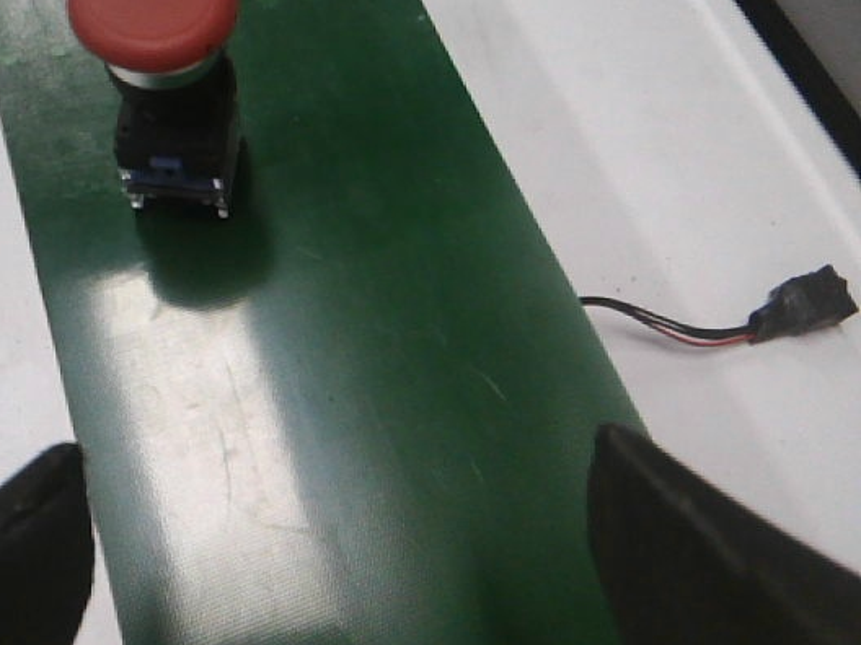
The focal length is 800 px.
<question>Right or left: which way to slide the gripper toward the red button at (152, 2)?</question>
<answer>left</answer>
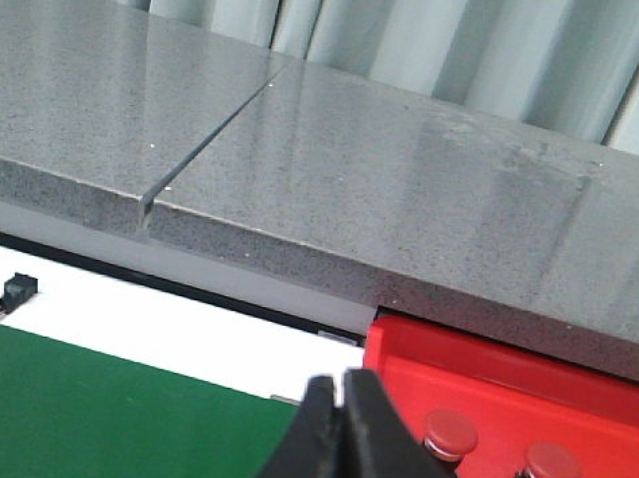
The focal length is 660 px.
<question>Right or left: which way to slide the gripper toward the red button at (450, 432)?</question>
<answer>right</answer>
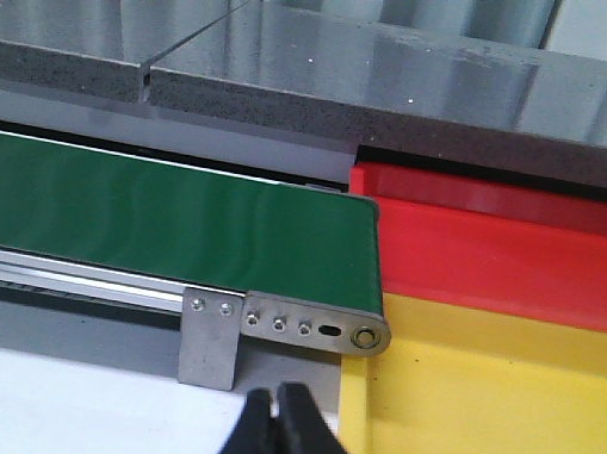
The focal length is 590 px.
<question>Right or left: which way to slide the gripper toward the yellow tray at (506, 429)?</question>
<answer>right</answer>
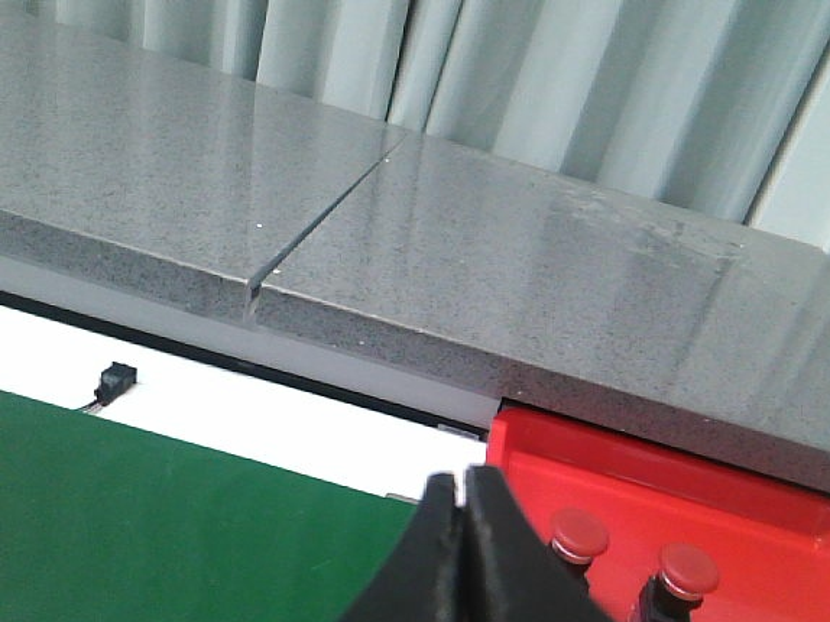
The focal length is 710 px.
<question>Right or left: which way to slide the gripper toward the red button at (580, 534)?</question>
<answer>right</answer>
